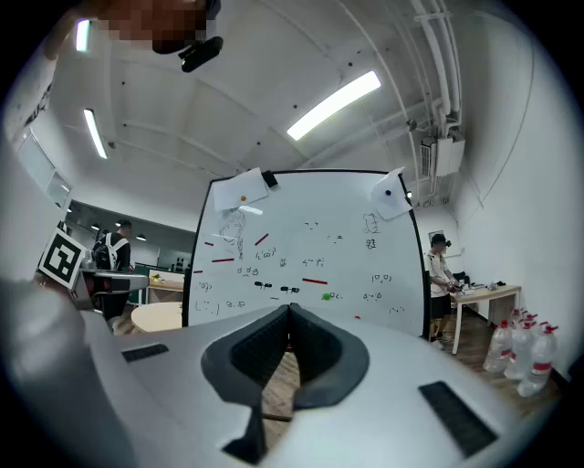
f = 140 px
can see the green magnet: True.
